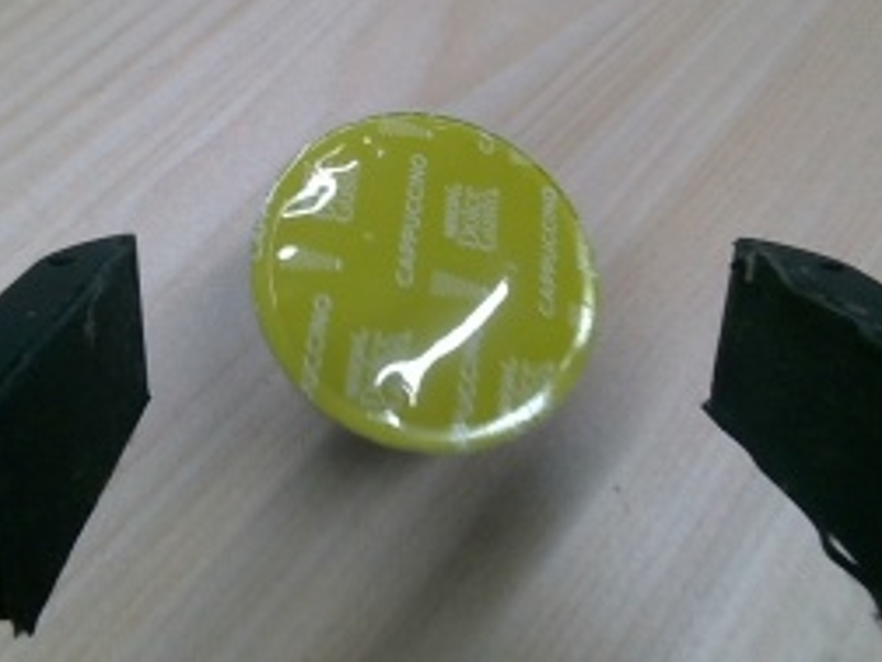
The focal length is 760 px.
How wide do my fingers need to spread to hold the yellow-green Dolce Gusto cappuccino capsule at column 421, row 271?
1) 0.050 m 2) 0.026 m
1

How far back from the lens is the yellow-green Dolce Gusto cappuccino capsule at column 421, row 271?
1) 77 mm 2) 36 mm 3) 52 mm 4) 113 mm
4

